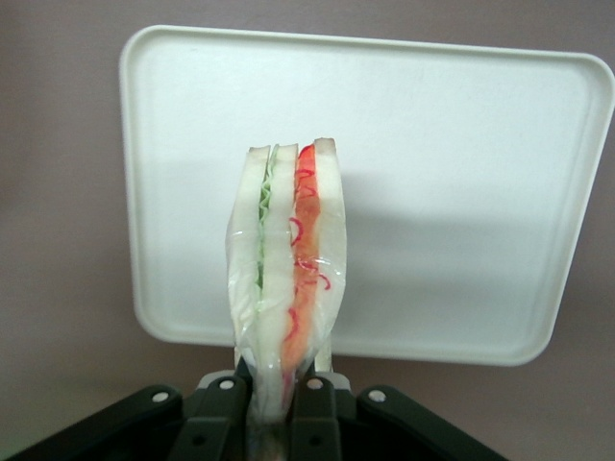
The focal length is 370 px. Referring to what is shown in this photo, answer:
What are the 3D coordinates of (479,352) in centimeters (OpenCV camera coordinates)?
(16.1, 11.1, 35.2)

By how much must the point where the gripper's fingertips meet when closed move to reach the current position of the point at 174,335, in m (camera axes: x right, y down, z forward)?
(-0.117, 0.043, 0.189)

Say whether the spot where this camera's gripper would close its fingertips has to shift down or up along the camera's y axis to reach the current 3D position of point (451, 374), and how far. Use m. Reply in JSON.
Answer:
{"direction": "down", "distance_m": 0.082}

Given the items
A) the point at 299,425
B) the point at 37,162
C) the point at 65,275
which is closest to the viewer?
the point at 299,425

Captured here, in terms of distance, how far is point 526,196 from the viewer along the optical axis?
31.1 centimetres

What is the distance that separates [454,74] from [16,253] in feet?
1.345

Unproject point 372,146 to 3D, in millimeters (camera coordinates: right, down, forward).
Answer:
(51, -73, 304)

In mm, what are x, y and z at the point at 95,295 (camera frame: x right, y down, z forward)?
(-203, 57, 350)

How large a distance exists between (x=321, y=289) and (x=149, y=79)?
0.823ft

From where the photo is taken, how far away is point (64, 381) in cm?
37.7

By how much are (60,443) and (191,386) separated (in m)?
0.305

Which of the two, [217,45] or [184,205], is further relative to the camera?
[184,205]

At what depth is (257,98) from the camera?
0.973 ft

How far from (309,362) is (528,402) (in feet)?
1.123

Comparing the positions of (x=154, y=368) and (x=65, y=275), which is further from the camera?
(x=154, y=368)

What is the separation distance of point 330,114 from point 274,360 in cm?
22.4

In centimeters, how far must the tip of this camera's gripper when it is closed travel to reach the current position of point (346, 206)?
17.7

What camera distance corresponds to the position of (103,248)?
0.337 meters

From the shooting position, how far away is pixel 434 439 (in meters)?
0.091

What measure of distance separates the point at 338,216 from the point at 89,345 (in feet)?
1.086

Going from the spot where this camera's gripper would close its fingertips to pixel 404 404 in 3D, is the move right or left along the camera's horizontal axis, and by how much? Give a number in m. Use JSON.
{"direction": "right", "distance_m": 0.039}

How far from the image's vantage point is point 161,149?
1.015 ft

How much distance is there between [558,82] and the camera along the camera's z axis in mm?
287

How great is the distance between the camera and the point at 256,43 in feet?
0.938

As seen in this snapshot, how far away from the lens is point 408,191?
313 millimetres

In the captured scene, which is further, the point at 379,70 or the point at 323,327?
the point at 379,70

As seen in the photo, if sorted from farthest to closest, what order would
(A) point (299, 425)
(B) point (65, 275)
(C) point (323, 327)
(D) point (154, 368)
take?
(D) point (154, 368)
(B) point (65, 275)
(C) point (323, 327)
(A) point (299, 425)
